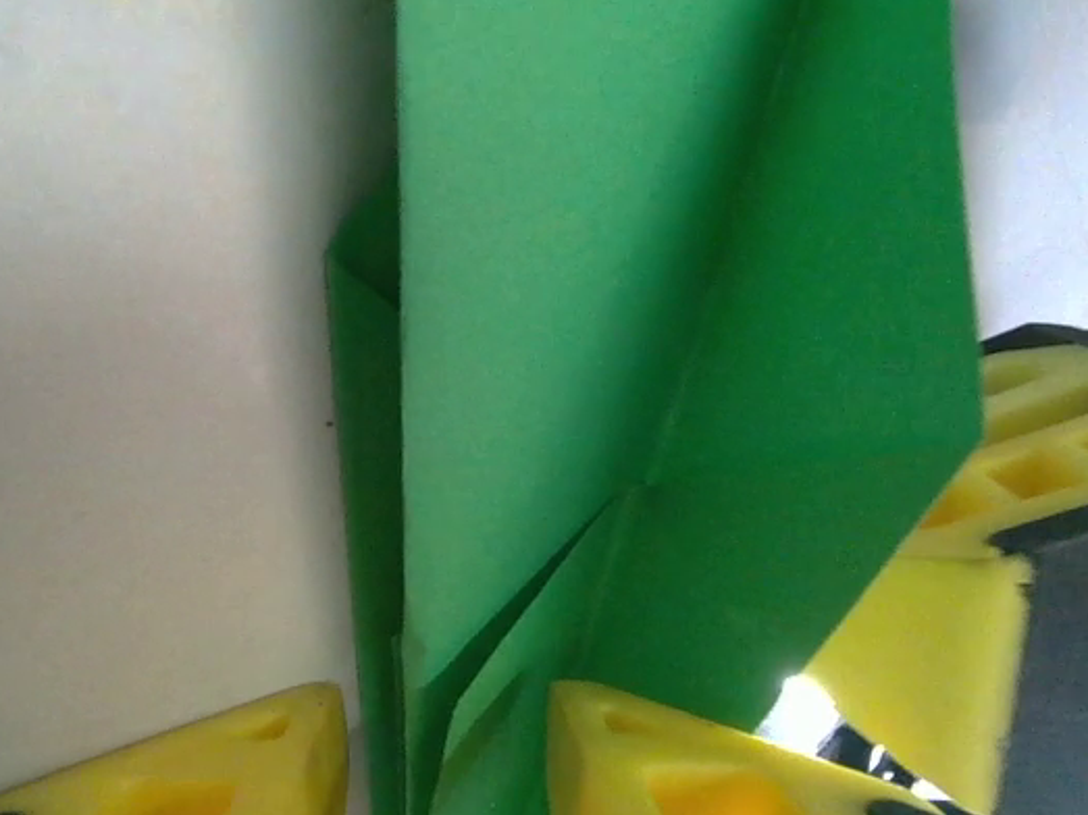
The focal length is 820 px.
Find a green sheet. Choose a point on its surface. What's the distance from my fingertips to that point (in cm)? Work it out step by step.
Where the fingertips would meet: at (445, 723), depth ≈ 9.4 cm
Green sheet: at (654, 335), depth ≈ 8.9 cm
Ahead = object depth − fingertip depth = 8.9 − 9.4 = -0.5 cm
Right of the fingertips ≈ 2.3 cm
Down from the fingertips ≈ -4.4 cm
Straight-line distance = √(ahead² + right² + down²) = √((-0.5)² + 2.3² + (-4.4)²) = 5.0 cm
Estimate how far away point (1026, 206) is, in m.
0.200
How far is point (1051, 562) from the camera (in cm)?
8.7
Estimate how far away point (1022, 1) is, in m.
0.154
